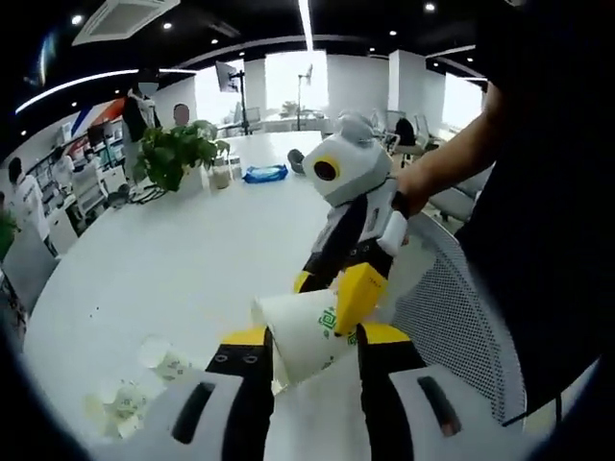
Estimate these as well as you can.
The white table at 192,259 lies at roughly 16.4 inches from the camera.
The potted plant at 173,154 appears at a camera distance of 20.7 inches.
In terms of distance to the camera, between the surface at 371,280 and the surface at 299,222 the larger belongs to the surface at 299,222.
Measured from the camera, the surface at 275,208 sits behind the surface at 421,279 by 12.8 inches.
